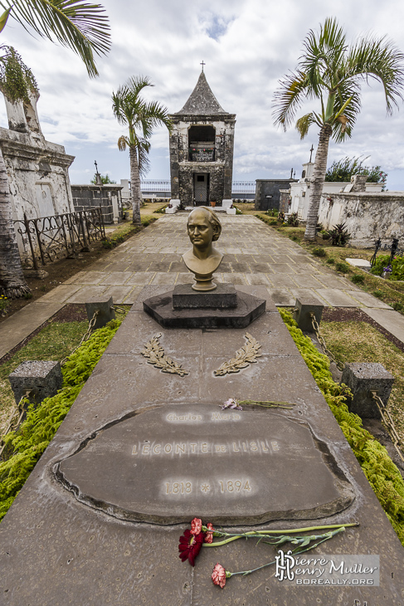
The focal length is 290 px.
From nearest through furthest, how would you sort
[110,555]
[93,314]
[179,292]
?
1. [110,555]
2. [179,292]
3. [93,314]

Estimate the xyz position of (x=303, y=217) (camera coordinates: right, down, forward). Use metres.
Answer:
(5.94, -4.99, 17.17)

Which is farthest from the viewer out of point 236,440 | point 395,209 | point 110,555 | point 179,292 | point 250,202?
point 250,202

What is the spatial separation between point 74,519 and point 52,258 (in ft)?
30.0

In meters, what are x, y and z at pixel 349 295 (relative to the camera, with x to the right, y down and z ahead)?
(3.41, -0.18, 6.75)

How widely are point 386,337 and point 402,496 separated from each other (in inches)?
138

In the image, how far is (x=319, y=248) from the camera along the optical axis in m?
10.2

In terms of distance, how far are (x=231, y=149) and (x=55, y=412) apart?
77.6 ft

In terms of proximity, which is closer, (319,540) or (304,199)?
(319,540)

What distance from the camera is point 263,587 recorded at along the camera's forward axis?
1.35 metres

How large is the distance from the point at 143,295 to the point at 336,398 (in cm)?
287

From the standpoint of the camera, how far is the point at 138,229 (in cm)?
1486

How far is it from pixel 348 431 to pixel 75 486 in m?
2.07

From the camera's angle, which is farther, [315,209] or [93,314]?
[315,209]

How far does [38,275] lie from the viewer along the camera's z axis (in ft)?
24.8

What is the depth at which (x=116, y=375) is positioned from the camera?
2.74 metres

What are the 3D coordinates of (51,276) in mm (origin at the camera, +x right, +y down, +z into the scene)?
(-4089, -708, 7922)

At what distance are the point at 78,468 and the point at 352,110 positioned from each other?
12868 millimetres

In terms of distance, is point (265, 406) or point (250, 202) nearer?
point (265, 406)

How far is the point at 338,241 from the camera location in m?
11.6

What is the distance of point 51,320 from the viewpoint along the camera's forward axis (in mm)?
5516

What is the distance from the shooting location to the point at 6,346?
4590 millimetres

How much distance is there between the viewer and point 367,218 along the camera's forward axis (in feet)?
37.0
